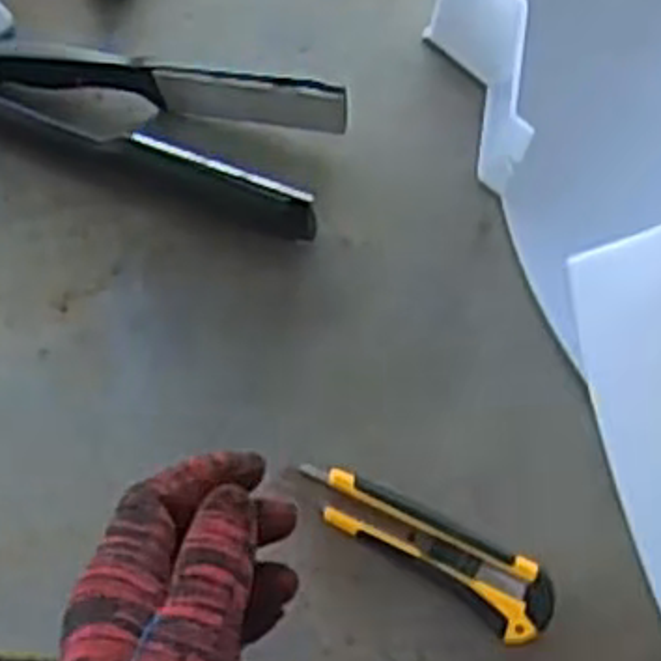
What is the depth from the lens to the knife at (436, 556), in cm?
66.1
